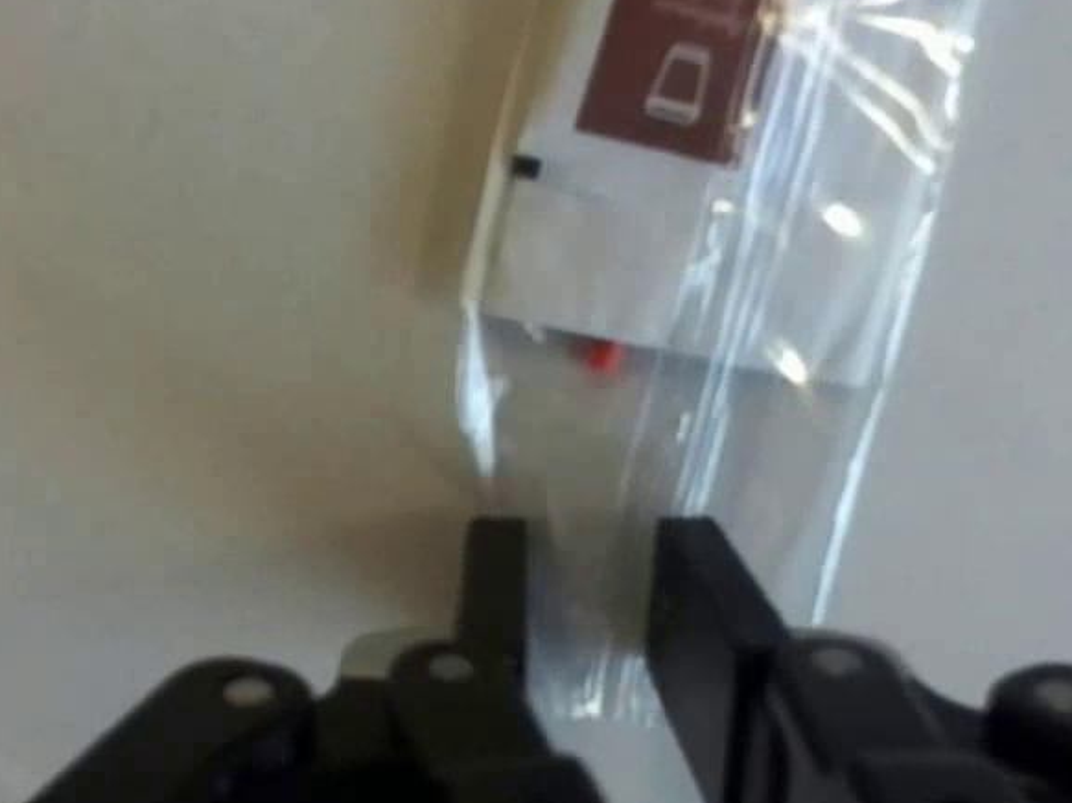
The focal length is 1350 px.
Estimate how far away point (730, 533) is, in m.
0.173
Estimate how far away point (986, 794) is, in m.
0.101
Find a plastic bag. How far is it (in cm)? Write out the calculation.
Pixel: (730, 107)
Endpoints: (493, 157), (918, 274)
Size in the image = √((918 - 493)² + (274 - 157)²) = 441 px
Real size ≈ 5.5 cm
Depth = focal length × real size / size in the image = 1350 × 5.5 / 441 = 16.8 cm
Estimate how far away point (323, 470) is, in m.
0.171
